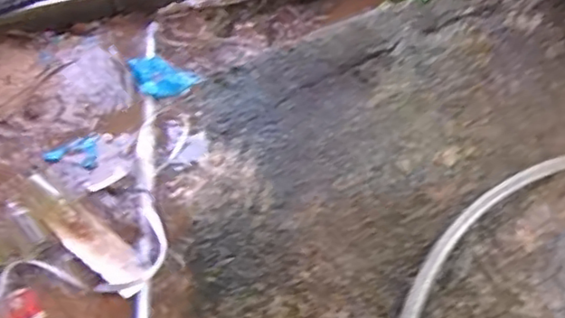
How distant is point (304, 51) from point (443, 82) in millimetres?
250

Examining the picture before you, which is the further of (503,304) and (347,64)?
(347,64)

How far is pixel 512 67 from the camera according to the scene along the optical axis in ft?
3.42

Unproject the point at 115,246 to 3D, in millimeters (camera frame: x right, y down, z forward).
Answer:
(-268, 140, 1015)

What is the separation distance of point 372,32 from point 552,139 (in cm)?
34.4

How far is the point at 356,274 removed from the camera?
3.122 ft

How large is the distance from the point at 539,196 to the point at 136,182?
637mm

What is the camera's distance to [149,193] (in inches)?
41.75

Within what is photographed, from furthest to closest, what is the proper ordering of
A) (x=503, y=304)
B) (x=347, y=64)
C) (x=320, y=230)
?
(x=347, y=64) → (x=320, y=230) → (x=503, y=304)

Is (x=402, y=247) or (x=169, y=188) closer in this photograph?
(x=402, y=247)

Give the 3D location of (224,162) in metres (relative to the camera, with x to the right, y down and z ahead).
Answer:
(-0.098, 0.005, 1.079)

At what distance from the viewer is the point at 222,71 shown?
1201 millimetres

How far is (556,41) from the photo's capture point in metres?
1.04

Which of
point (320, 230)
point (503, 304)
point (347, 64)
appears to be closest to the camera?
point (503, 304)

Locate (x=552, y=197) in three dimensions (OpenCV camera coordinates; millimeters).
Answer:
(397, 57, 941)

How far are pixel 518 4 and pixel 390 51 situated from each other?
232 millimetres

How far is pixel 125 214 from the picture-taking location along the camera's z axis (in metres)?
1.04

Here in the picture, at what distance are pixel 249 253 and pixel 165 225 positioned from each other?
15.0 centimetres

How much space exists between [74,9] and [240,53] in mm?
317

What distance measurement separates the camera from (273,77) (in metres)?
1.13

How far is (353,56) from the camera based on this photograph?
1.11m

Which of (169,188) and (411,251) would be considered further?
(169,188)

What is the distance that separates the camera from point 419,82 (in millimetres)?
1060
